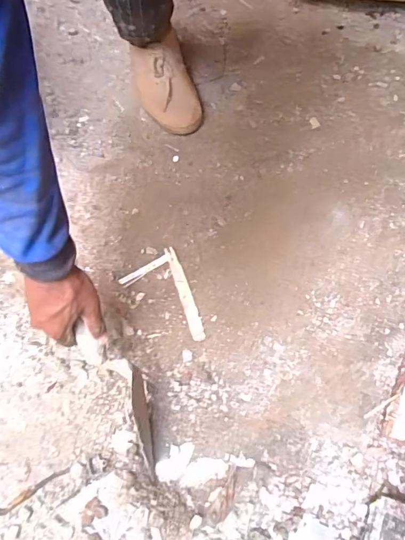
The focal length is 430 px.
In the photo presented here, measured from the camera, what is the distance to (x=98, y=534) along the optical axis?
22.54 inches

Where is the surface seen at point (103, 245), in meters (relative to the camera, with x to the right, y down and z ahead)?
(-0.159, -0.040, 0.685)

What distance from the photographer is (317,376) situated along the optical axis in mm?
621

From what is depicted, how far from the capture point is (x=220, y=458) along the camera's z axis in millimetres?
615

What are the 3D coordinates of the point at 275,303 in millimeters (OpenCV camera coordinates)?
(111, 51, 649)

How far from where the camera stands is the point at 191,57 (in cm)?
83.4

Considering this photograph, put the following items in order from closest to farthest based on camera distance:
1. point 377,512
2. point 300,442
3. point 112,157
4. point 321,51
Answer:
point 377,512 → point 300,442 → point 112,157 → point 321,51

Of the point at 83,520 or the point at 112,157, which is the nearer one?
the point at 83,520

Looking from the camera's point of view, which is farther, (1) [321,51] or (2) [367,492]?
(1) [321,51]

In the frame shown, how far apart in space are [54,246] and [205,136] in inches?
16.78

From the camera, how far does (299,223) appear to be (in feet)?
2.305

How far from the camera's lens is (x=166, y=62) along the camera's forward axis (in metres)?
0.720

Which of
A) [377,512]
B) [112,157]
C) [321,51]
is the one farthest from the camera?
[321,51]

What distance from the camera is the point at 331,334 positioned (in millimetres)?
633

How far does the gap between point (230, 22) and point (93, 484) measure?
2.886ft

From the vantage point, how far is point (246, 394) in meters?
0.627

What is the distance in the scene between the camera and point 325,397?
2.020 ft

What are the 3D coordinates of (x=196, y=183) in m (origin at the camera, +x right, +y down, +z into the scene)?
(-0.009, -0.147, 0.721)

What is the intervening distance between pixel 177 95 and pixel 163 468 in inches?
23.59

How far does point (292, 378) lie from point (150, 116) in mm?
516

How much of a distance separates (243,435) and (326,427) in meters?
0.120

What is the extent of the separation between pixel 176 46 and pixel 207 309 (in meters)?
0.472

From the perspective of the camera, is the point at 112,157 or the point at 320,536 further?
the point at 112,157
